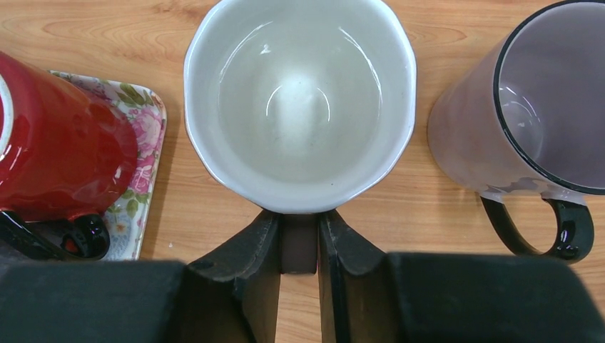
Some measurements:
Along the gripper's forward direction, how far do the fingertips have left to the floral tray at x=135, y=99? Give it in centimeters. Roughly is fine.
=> 9 cm
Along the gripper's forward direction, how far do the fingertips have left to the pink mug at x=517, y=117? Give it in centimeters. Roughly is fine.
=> 8 cm
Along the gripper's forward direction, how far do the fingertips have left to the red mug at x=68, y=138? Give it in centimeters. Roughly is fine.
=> 3 cm
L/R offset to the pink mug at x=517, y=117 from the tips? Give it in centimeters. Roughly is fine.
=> Right 16 cm
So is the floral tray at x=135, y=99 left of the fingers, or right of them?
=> Left
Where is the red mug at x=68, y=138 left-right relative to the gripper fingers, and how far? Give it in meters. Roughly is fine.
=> Left 0.11 m
